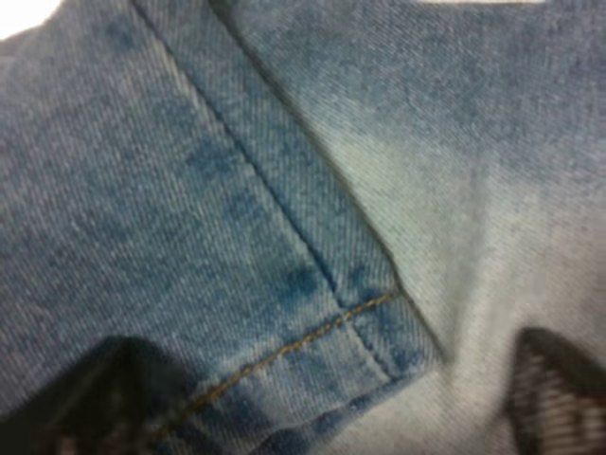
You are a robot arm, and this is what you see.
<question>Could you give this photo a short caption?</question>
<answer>Close-up of faded blue denim with stitching</answer>
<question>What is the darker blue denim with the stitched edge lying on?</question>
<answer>It is lying on paler, faded denim.</answer>
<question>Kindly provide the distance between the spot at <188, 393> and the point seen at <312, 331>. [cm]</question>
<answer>2.6 cm</answer>
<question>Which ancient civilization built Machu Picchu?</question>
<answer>Machu Picchu was built by the Inca in the 15th century.</answer>
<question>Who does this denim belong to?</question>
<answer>The photo can't tell me who owns it.</answer>
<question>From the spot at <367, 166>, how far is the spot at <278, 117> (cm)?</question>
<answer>2.0 cm</answer>
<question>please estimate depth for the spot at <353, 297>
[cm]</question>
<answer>10.9 cm</answer>
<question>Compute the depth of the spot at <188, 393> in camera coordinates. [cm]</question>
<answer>10.9 cm</answer>
